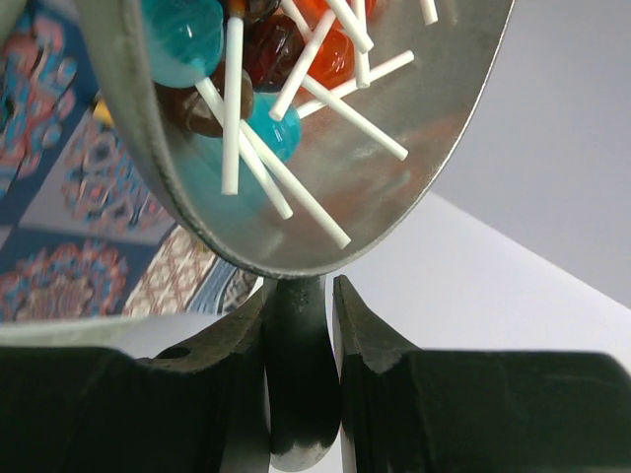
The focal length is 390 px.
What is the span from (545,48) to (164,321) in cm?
57.0

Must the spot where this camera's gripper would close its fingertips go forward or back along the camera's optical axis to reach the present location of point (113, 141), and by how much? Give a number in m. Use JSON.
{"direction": "forward", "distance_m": 0.094}

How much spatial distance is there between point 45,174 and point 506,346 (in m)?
0.501

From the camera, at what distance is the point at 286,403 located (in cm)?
7.9

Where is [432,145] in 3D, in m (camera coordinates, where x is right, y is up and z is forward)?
(0.041, 0.034, 0.147)

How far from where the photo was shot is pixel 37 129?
199 millimetres

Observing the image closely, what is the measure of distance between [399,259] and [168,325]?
31.5 cm

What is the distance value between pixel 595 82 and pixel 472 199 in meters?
0.229

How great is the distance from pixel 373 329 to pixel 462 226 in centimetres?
58.2

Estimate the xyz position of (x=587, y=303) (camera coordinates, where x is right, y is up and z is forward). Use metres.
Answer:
(0.383, -0.099, 0.558)

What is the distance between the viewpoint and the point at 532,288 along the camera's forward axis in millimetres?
560

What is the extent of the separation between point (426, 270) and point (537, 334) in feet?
0.537

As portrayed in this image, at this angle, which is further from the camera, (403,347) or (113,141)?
(113,141)

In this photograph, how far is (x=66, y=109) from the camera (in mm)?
208

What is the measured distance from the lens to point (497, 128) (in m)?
0.572

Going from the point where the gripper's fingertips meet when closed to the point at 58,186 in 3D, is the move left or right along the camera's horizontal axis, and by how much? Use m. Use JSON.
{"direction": "left", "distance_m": 0.154}

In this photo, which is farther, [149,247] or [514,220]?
[514,220]

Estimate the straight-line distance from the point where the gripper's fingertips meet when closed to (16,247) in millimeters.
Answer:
197

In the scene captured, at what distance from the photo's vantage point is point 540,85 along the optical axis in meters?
0.515

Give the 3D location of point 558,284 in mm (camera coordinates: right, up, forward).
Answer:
(352, -74, 576)

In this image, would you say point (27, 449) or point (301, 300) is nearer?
point (27, 449)

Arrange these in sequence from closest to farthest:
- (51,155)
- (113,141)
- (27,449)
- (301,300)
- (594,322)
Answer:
(27,449) < (301,300) < (51,155) < (113,141) < (594,322)

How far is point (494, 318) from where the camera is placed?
20.11 inches

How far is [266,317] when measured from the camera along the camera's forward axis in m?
0.098

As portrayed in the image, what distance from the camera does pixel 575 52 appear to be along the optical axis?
478 mm

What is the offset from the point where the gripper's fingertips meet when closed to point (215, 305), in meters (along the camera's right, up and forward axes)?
(-0.119, -0.064, 0.299)

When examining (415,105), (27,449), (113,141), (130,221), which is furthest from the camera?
(130,221)
